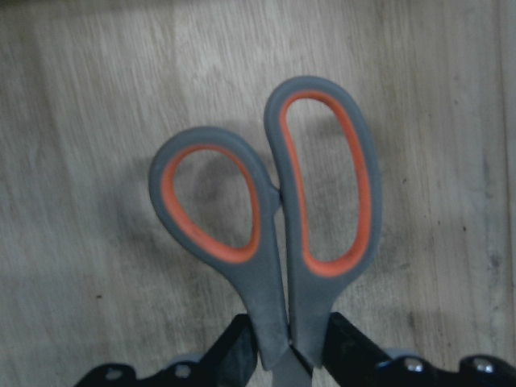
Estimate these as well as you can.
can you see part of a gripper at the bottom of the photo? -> yes, black gripper parts are visible along the bottom edge.
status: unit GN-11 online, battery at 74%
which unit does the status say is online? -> the unit online is GN-11.
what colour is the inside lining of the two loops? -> orange
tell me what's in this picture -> a pair of scissors with its handles facing up, seen against a wooden surface.
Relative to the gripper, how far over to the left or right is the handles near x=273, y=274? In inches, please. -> 0.3 in to the left
